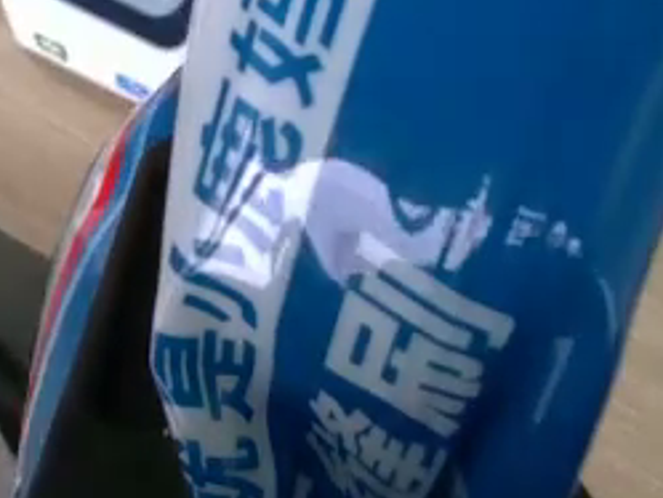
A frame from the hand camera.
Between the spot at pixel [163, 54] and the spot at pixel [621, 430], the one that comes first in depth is the spot at pixel [163, 54].
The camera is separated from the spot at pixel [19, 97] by 42 cm.
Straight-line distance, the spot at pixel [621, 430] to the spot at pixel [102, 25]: 32 cm.
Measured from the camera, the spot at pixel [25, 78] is 42 cm away.
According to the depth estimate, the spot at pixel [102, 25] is 37 cm from the camera.
